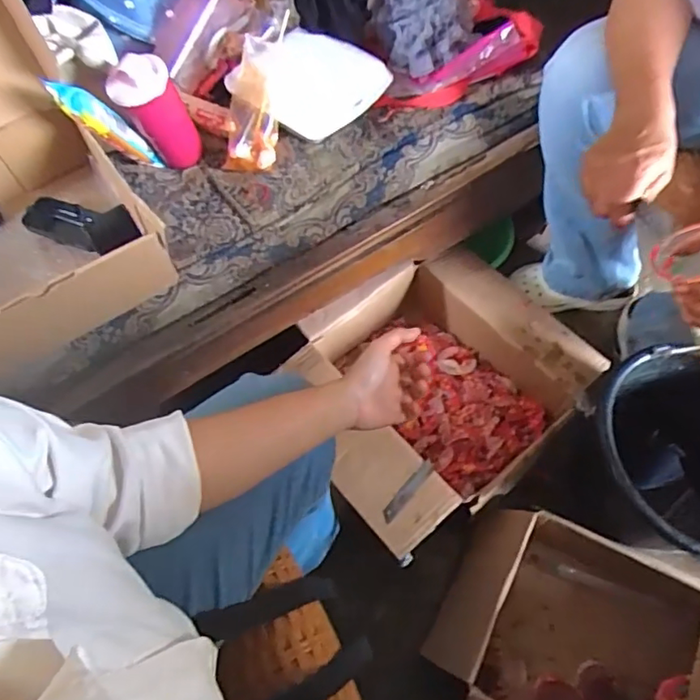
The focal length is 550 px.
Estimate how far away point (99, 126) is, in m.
0.673
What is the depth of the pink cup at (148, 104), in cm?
72.2
